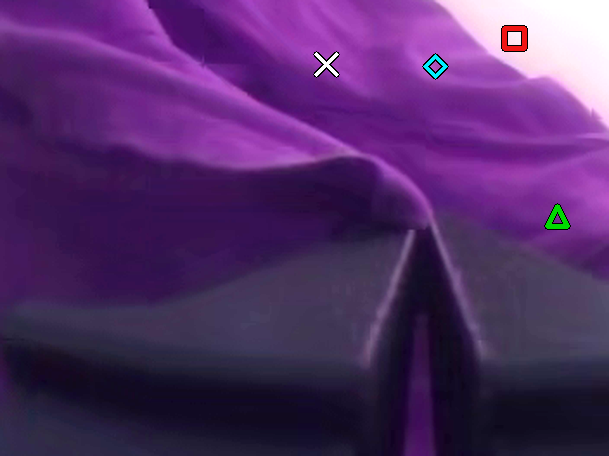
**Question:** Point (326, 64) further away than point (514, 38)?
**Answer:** No

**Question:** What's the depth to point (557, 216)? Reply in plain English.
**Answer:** The depth is 193mm.

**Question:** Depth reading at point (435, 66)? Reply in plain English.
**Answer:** Its depth is about 228mm.

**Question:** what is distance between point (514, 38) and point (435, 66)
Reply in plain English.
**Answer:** Looks like 81mm.

